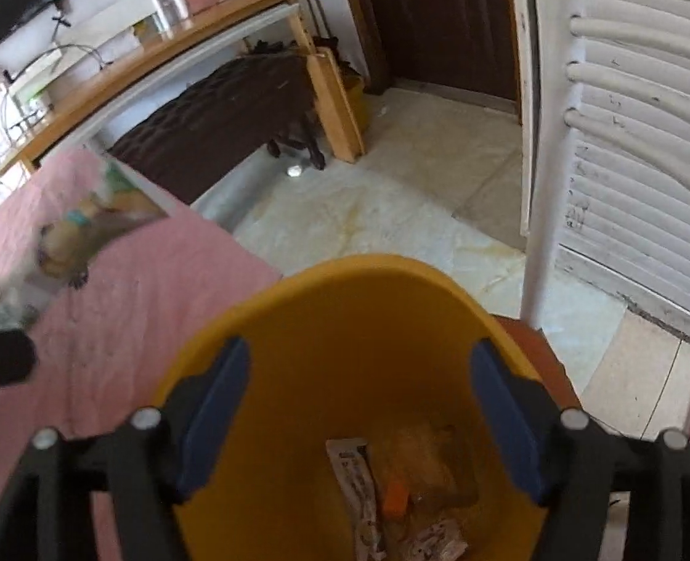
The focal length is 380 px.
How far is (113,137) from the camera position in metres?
1.240

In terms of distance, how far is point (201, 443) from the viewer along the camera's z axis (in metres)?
0.075

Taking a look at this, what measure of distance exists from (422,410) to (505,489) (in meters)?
0.121

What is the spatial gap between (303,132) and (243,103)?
0.331m

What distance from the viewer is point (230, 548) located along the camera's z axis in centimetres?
20.8

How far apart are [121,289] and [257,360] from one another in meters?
0.117

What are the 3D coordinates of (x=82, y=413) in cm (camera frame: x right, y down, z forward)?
(-14.3, 7.5, 16.2)

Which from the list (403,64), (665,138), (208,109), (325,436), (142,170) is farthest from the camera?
(403,64)

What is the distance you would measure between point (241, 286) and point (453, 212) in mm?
871

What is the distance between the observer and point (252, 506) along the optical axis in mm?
267

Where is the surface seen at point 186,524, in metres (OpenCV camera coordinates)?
(-0.096, 0.148, 0.179)

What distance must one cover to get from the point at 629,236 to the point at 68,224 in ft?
2.934

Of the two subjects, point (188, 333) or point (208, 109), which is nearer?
point (188, 333)

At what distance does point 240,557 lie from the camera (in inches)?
8.29

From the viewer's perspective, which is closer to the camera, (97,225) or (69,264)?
(69,264)

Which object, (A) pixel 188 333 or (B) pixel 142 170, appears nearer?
(A) pixel 188 333

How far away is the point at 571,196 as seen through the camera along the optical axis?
2.290 ft

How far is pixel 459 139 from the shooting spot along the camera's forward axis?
1346 millimetres

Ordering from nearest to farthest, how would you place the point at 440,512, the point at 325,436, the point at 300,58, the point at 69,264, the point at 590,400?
the point at 69,264 → the point at 440,512 → the point at 325,436 → the point at 590,400 → the point at 300,58

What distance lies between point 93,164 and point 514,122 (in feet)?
4.873

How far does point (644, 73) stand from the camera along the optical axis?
38.9 centimetres

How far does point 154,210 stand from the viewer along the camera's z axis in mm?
321

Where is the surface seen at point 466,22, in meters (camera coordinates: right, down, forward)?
(0.476, -1.017, 1.198)
